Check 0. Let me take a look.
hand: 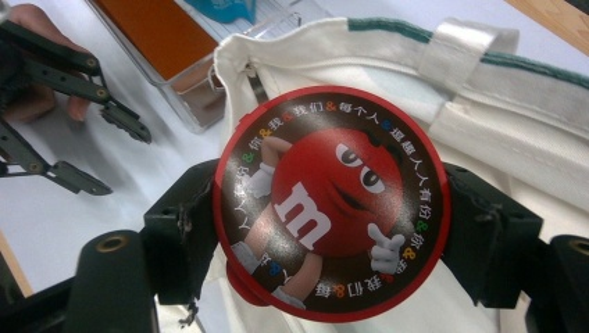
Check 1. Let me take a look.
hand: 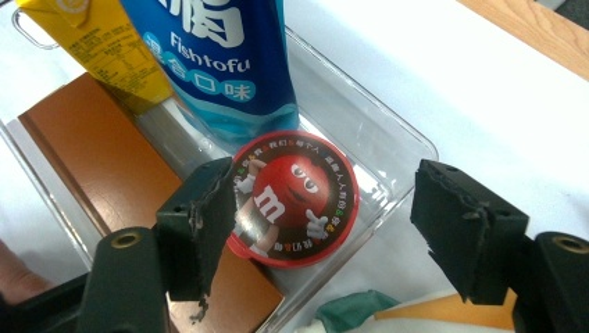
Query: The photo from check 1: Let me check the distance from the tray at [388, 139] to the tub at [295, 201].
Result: 12.2 cm
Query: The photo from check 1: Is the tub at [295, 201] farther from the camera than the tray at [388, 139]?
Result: No
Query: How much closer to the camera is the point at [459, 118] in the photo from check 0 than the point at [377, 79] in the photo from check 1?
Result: 8.5 cm
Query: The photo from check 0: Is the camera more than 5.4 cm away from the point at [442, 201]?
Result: Yes
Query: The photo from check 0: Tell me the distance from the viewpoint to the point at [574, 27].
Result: 32.8 cm
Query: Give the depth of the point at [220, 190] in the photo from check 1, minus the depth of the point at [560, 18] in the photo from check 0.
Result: -25.0 cm
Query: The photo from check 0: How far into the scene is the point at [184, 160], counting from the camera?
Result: 25.8 cm
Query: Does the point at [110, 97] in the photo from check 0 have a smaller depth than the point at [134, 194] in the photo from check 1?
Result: No
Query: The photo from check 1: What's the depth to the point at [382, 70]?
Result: 25.6 cm
